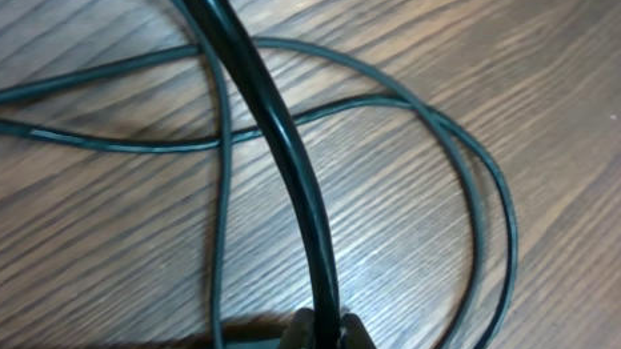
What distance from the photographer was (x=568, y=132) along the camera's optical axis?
0.728 feet

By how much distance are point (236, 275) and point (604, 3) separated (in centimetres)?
22.5

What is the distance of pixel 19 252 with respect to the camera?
0.154 m

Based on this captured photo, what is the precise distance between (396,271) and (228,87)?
0.371 ft

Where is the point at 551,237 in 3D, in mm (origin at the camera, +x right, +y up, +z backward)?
(134, -35, -232)

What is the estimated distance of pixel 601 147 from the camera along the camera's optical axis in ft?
0.759

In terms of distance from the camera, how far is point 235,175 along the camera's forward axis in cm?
17.2

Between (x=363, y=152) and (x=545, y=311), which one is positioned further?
(x=545, y=311)

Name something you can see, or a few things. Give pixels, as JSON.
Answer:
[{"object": "thin black looped cable", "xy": [316, 113]}]

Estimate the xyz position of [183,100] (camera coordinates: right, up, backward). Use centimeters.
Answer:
(-4.6, 2.7, -16.1)

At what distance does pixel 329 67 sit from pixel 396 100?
3.3 centimetres

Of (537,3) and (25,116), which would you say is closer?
(25,116)

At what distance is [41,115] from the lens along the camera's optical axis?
0.487ft

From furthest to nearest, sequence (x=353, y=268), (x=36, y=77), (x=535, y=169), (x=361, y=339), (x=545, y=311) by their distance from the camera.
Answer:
(x=545, y=311)
(x=535, y=169)
(x=353, y=268)
(x=36, y=77)
(x=361, y=339)

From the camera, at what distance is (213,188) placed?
0.559 ft

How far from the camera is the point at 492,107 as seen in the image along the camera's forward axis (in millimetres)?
204

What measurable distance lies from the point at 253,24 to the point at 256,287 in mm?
105

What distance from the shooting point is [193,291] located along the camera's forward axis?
175 millimetres
